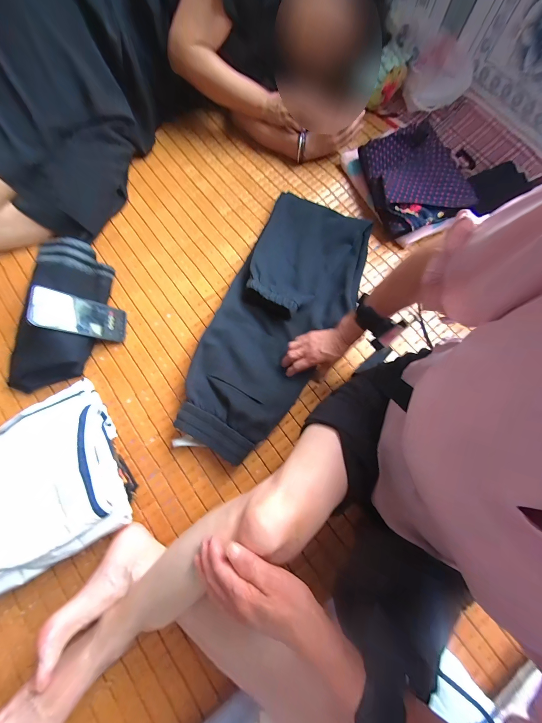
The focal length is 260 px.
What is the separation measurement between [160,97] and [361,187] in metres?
0.595

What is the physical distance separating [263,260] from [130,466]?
53.3cm

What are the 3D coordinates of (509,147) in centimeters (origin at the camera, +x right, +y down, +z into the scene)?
(64.0, -57.3, 68.4)

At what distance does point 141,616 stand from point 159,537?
0.485ft

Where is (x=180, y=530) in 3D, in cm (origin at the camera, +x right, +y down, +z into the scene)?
(-17.3, 32.3, 48.7)

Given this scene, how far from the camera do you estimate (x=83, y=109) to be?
58.5cm

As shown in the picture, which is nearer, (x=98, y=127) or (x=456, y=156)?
(x=98, y=127)

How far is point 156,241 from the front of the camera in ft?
2.179

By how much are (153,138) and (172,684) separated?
1235mm

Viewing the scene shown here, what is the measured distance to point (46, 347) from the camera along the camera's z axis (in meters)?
0.480

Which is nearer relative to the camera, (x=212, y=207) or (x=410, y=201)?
(x=410, y=201)

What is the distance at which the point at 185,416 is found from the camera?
486 mm

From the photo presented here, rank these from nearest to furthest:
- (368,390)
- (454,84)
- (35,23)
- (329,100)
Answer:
(368,390) → (35,23) → (454,84) → (329,100)

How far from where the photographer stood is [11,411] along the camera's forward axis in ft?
1.775

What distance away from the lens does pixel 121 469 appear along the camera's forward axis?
1.644 feet

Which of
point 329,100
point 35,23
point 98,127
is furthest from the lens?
point 329,100

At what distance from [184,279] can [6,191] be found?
1.321 ft

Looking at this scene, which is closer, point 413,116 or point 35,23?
point 35,23

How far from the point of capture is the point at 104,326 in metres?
0.554

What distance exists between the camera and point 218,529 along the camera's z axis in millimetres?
316

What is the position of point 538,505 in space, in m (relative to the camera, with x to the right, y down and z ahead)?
(0.175, 0.094, 0.166)

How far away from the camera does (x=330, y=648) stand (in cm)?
23.6

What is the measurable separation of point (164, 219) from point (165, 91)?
346 mm
